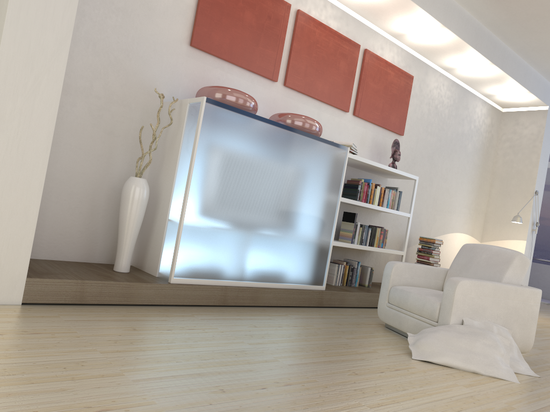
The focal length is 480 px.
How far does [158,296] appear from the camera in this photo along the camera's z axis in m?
3.39

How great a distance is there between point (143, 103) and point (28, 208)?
4.80ft

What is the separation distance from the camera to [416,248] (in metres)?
6.73

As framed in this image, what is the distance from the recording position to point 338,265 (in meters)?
5.09

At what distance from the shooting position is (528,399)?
2713 mm

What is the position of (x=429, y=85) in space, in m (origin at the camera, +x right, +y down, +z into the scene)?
(2.12, -1.66, 6.54)

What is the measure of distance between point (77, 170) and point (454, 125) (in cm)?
547

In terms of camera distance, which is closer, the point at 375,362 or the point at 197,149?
the point at 375,362

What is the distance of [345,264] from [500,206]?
397cm

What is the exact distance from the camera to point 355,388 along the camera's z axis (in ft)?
7.81

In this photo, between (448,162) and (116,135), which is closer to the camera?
(116,135)

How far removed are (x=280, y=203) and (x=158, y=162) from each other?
1.07 m

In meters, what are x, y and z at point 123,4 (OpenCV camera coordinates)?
(-1.19, -1.58, 3.73)

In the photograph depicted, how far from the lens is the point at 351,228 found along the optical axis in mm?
5224

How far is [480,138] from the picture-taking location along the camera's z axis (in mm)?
7610

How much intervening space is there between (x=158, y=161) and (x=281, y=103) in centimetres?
156

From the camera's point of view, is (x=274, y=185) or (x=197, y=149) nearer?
(x=197, y=149)

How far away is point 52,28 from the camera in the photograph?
2774 mm

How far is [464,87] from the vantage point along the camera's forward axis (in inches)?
282

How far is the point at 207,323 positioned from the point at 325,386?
1.09 m

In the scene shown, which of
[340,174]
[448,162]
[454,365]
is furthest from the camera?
[448,162]

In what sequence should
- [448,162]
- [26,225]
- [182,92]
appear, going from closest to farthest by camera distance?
[26,225] → [182,92] → [448,162]

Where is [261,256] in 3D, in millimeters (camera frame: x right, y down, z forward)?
(-115, 422, 4007)
